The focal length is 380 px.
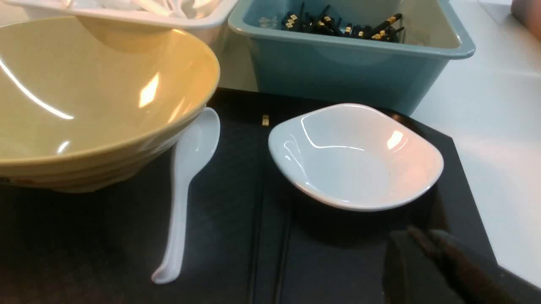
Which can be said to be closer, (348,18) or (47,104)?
(47,104)

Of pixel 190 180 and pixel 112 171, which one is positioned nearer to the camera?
pixel 112 171

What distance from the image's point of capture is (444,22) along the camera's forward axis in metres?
0.422

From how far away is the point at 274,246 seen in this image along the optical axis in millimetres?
277

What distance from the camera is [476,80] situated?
0.500 m

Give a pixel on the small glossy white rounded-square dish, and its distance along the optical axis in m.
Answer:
(355, 160), 0.346 m

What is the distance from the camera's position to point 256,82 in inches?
16.52

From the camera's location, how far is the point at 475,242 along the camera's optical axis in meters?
0.258

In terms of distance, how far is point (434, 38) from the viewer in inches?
16.96

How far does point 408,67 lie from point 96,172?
28.4cm

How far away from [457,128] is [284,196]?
222 millimetres

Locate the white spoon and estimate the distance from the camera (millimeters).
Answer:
[186,177], 319 millimeters

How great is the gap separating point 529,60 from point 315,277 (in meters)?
0.498

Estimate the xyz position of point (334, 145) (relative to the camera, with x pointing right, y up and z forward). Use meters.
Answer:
(0.052, 0.013, 0.356)

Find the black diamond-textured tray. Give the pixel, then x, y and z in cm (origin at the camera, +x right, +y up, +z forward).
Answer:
(338,262), at (4.2, -7.3, 27.0)

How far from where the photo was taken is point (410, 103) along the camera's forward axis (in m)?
0.404

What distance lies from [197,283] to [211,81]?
0.145 metres

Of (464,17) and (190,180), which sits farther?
(464,17)

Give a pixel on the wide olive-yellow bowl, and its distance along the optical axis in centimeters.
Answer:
[85,106], 36.1 centimeters

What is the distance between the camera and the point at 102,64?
14.47 inches

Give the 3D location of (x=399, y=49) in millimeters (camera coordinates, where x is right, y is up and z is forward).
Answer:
(108, 99, 345)
